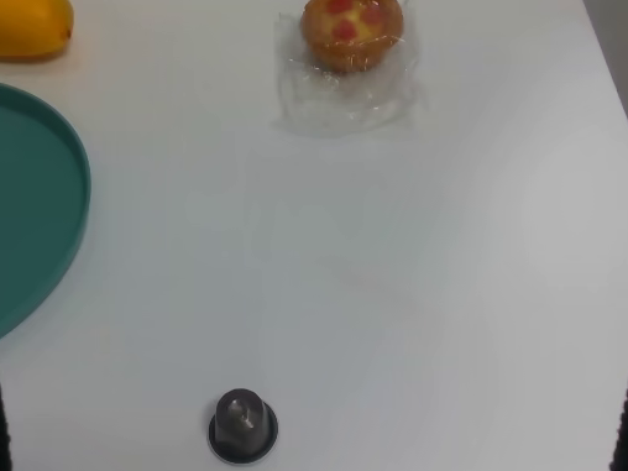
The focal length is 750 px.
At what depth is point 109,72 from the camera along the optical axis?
55.7 cm

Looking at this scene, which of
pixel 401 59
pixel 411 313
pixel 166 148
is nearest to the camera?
pixel 411 313

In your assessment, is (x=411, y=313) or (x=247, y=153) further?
(x=247, y=153)

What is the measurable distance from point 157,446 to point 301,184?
0.643ft

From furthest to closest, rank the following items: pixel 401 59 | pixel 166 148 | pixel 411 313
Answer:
pixel 401 59 > pixel 166 148 > pixel 411 313

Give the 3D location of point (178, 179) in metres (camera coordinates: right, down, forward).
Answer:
(-0.090, -0.037, 0.497)

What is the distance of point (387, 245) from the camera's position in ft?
1.554

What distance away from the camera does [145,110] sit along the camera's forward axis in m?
0.535

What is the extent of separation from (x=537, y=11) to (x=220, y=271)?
1.210 feet

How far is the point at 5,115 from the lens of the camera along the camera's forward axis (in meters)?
0.518

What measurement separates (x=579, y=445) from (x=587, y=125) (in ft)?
0.825

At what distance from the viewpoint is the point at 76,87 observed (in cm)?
54.5

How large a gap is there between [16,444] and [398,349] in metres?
0.207

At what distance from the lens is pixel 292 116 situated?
540mm

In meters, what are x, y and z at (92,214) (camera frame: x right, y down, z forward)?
(-0.140, -0.013, 0.474)

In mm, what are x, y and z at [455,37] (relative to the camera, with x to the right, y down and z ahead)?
(114, -159, 608)

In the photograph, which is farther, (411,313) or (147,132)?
(147,132)

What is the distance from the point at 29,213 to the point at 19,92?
9.6cm

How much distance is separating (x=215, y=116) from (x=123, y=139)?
2.62 inches

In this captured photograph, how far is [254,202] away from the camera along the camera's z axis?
48.9cm

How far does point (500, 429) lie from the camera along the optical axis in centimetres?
40.3

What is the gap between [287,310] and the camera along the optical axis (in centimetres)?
43.9
